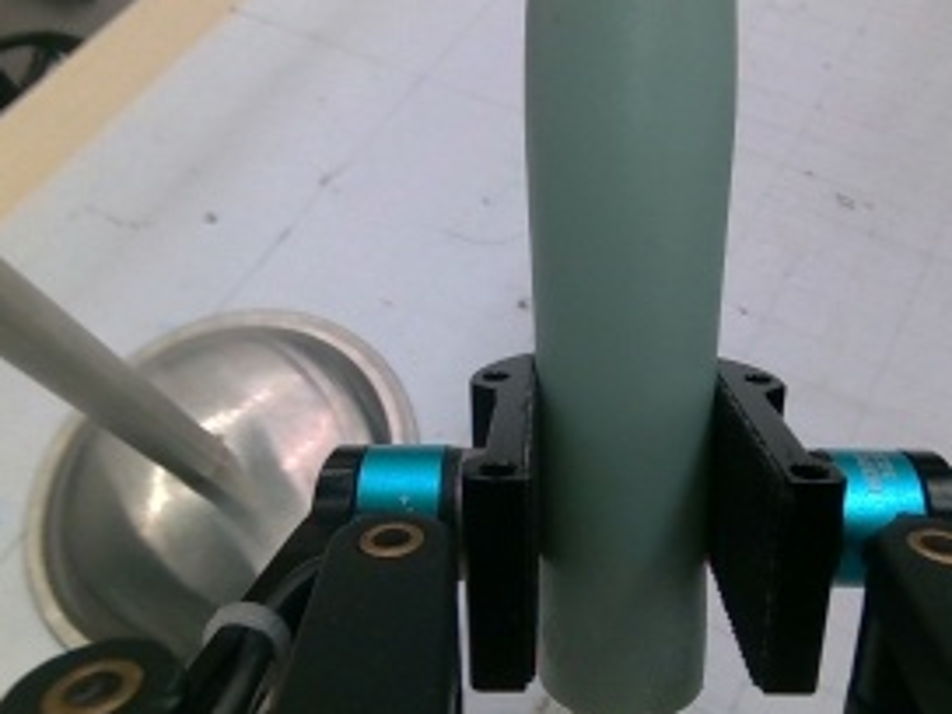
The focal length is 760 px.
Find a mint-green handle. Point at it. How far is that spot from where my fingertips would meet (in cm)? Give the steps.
Where the fingertips would meet: at (611, 435), depth ≈ 11.4 cm
Mint-green handle: at (631, 26), depth ≈ 7.8 cm
Ahead = object depth − fingertip depth = 7.8 − 11.4 = -3.6 cm
Right of the fingertips ≈ -0.1 cm
Down from the fingertips ≈ -4.4 cm
Distance = √(ahead² + right² + down²) = √((-3.6)² + (-0.1)² + (-4.4)²) = 5.7 cm
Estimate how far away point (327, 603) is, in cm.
6.0
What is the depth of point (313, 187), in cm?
35.2
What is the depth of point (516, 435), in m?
0.084
